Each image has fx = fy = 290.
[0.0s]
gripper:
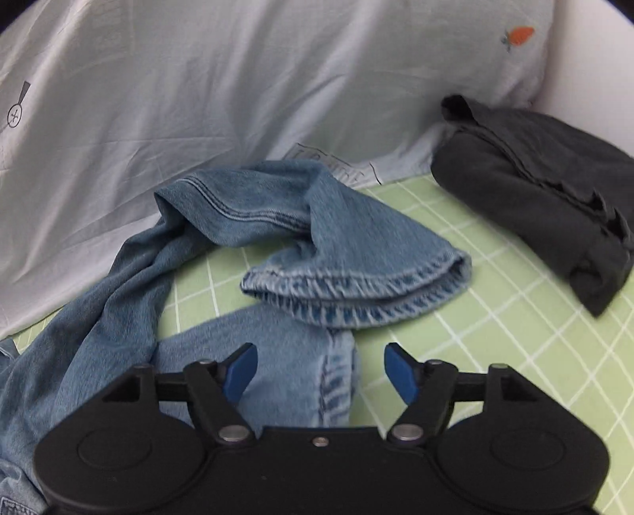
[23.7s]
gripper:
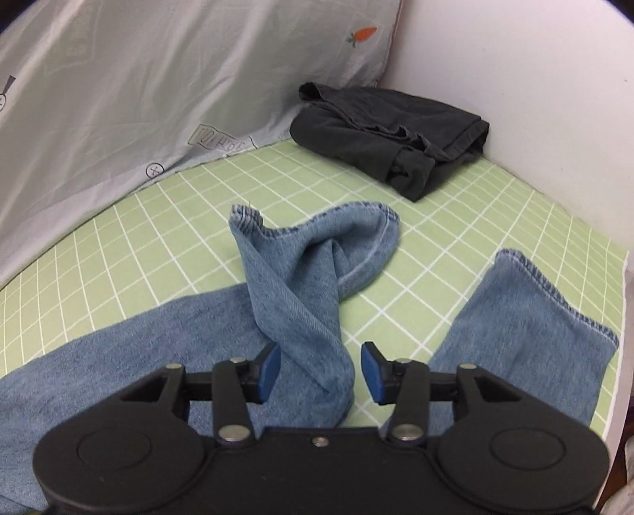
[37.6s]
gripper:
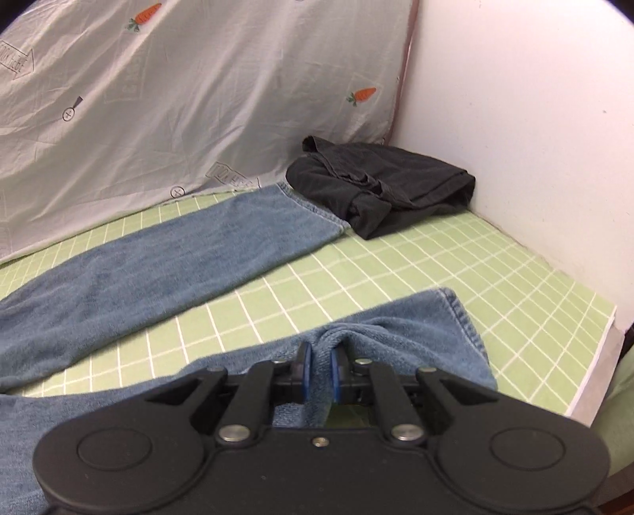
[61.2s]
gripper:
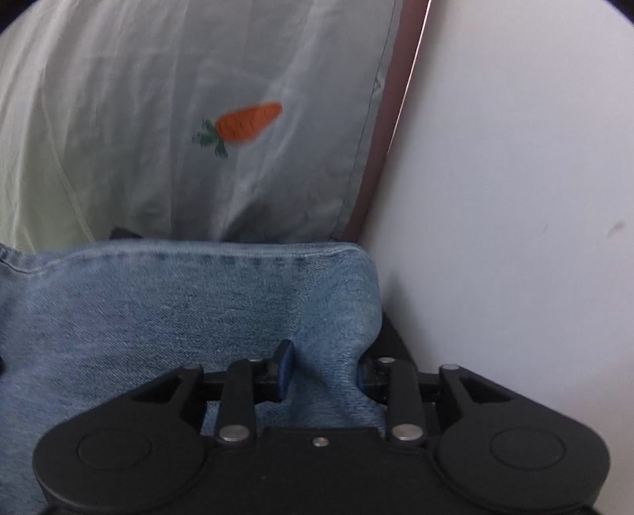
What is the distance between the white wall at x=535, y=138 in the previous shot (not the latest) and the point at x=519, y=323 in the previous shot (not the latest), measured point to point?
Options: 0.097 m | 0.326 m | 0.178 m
0.326 m
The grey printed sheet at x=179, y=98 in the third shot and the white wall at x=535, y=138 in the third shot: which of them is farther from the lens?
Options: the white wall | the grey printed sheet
the grey printed sheet
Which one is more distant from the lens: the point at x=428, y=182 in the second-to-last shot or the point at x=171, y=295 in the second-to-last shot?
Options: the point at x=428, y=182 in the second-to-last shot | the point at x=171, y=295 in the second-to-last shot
the point at x=428, y=182 in the second-to-last shot
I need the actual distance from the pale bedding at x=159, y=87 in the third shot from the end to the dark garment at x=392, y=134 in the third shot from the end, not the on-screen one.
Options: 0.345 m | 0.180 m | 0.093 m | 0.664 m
0.345 m
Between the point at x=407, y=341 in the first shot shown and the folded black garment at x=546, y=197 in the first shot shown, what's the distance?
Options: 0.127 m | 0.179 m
0.179 m
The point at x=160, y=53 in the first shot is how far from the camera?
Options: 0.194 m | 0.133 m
0.194 m
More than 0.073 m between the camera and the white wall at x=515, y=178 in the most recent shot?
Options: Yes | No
Yes
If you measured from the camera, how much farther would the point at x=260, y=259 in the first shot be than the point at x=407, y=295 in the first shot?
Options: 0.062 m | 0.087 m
0.062 m
